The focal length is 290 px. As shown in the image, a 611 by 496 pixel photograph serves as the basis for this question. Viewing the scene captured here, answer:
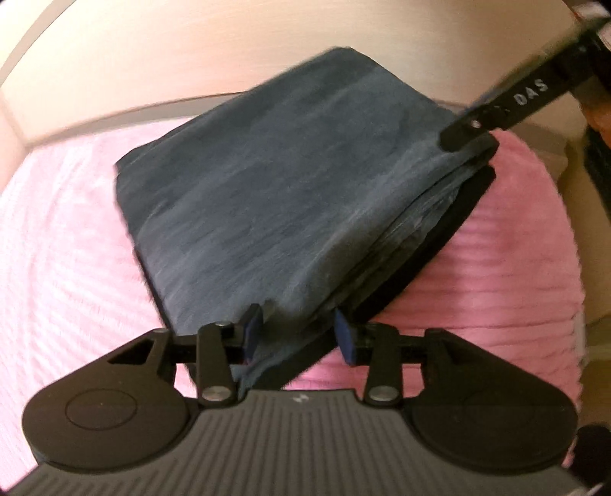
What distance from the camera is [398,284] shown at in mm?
215

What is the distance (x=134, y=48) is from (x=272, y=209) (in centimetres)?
41.3

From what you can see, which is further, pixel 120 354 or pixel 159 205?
pixel 159 205

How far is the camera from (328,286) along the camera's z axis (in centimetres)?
16.8

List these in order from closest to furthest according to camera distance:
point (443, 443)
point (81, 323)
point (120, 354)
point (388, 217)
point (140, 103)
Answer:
point (443, 443) < point (120, 354) < point (388, 217) < point (81, 323) < point (140, 103)

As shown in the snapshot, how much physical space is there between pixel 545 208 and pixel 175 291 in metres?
0.395

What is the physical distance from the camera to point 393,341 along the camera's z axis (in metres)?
0.091

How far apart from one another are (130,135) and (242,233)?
397 mm

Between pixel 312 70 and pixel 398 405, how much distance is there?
298mm

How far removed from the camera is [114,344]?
250 mm

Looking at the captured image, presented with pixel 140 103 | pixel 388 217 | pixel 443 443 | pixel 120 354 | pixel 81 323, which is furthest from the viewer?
pixel 140 103

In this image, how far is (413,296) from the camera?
226mm

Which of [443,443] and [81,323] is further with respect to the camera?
[81,323]

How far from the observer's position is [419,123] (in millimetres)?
216

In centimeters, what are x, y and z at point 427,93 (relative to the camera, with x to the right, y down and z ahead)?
(17.5, -22.3, 32.9)

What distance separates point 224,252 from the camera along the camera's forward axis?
7.97 inches

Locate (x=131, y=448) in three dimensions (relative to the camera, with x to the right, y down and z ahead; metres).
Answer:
(-0.035, 0.040, 0.040)

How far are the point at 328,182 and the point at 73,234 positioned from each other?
408mm

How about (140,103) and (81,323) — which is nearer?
(81,323)

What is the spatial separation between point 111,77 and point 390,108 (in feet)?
1.639

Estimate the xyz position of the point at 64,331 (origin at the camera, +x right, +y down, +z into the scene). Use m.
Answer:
(-0.318, 0.107, 0.267)

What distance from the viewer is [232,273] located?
0.193m

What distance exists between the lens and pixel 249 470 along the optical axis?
0.041 metres
